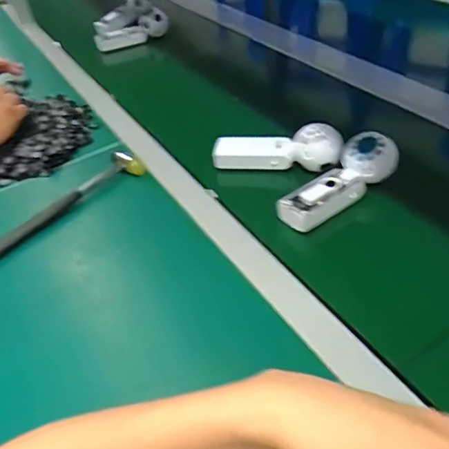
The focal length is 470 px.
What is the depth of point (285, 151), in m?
0.634
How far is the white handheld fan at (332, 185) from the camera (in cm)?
58.6
